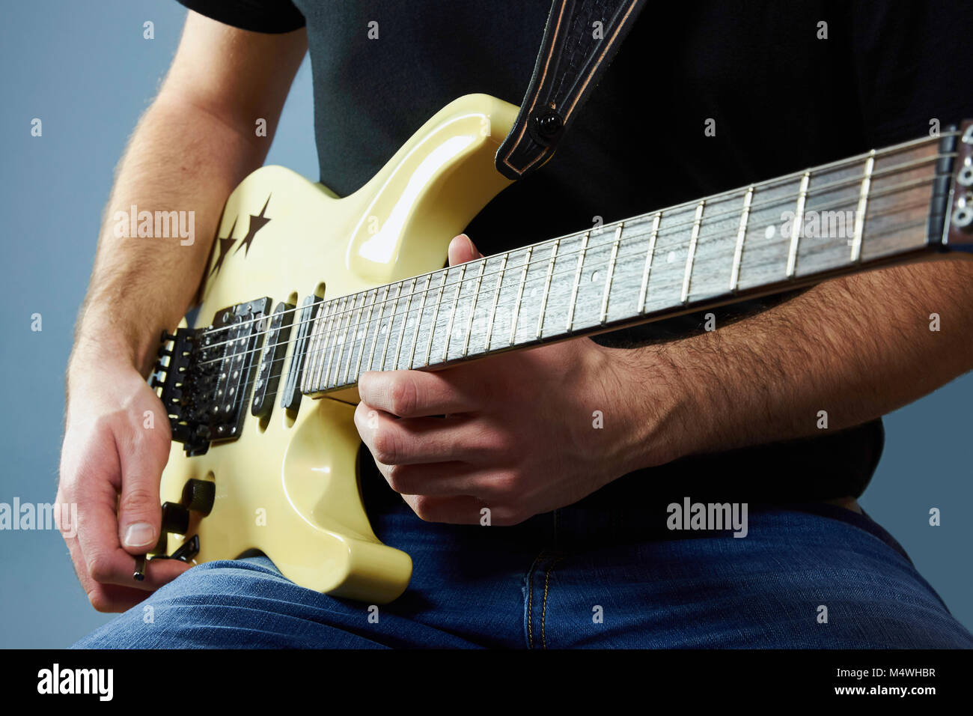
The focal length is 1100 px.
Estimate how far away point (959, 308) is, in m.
0.894
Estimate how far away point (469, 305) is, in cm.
84.7
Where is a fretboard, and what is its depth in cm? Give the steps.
Pixel: (638, 269)
Edge pixels: (307, 353), (944, 182)
Size in the image = sqrt((944 - 307)**2 + (353 - 182)**2) = 660 px
Actual size ~ 45.0 cm
Distance from the camera = focal length * actual size / size in the image = 1100 * 45.0 / 660 = 75.0 cm
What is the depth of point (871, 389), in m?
0.919
